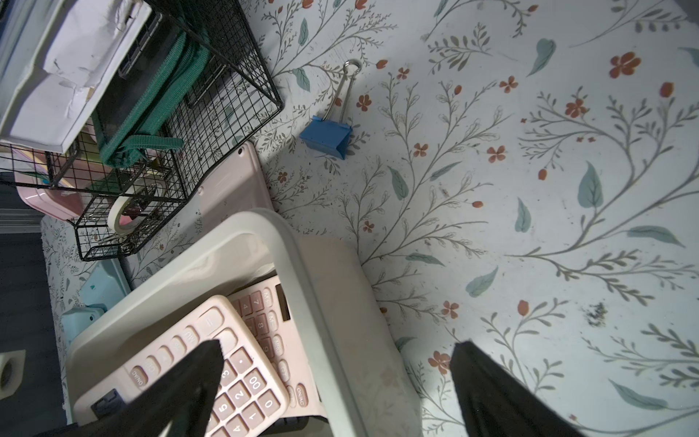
range point (413, 55) to the pink case at (230, 181) (inches): 10
which nearer point (491, 214) or the blue binder clip at (327, 136): point (491, 214)
lens-to-pink case at (230, 181) distance (inches): 13
closest between point (448, 98) and point (80, 299): point (448, 98)
farther one between point (532, 106) and point (413, 55): point (413, 55)
point (465, 123) depth (from camera) (inches): 9
